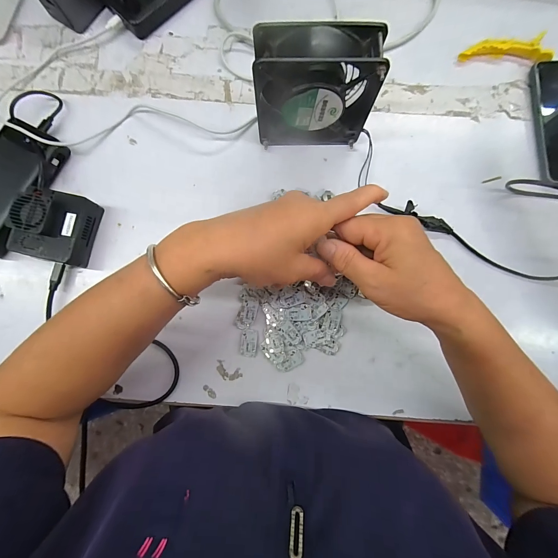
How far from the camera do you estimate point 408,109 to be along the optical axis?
36.6 cm

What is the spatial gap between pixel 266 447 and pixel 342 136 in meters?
0.339

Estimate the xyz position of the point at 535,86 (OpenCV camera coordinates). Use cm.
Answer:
(32.2, -24.3, 36.1)

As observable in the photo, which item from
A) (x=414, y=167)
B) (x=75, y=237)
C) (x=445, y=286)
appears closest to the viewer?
(x=445, y=286)

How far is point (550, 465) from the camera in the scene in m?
0.211

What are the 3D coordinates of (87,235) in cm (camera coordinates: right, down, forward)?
(-22.0, -5.0, 33.0)

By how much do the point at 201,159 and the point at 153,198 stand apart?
0.246 feet

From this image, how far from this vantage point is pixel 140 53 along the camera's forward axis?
1.249 ft

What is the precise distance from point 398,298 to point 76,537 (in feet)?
0.801

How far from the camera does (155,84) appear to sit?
37.5 centimetres

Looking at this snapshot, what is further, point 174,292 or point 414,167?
point 414,167

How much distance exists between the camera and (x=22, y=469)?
0.176m

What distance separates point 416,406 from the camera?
0.322m

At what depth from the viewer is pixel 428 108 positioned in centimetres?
36.6

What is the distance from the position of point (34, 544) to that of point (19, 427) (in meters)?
0.071

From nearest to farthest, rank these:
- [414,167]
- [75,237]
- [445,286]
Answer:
[445,286] → [75,237] → [414,167]

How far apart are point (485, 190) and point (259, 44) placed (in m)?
0.303

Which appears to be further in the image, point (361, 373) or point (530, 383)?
point (361, 373)

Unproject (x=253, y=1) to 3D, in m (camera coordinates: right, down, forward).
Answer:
(-0.034, -0.378, 0.391)

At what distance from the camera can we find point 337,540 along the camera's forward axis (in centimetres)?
17.6

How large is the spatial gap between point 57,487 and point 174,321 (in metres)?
0.169

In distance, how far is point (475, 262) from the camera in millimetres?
348

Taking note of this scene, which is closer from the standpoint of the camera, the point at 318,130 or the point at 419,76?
the point at 318,130
